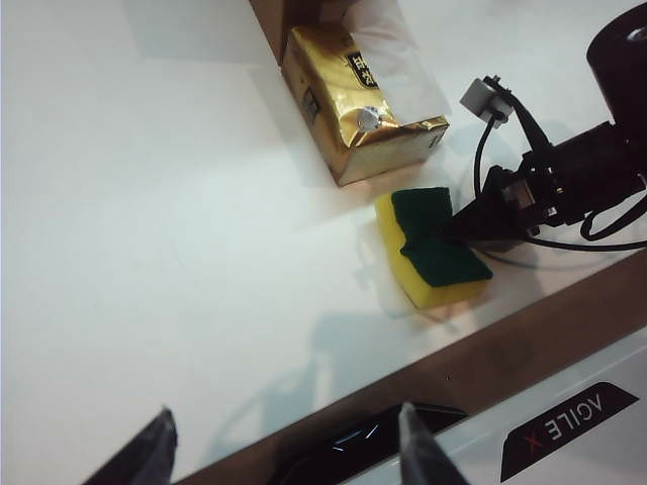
What's the range from the camera to point [63, 28] (inches)? Digits only. 16.8
Camera distance of the tissue pack near [354, 112] (inches)? Digits only. 14.9
Estimate, in the real 3D scene, the distance from the tissue pack near [354, 112] to point [504, 127]. (in inches) Digits only. 7.7
is point [155, 290] more distant from the lens than point [161, 52]
Return a boolean. False
Say the depth of point [329, 243]. (in inches) Digits only. 15.5
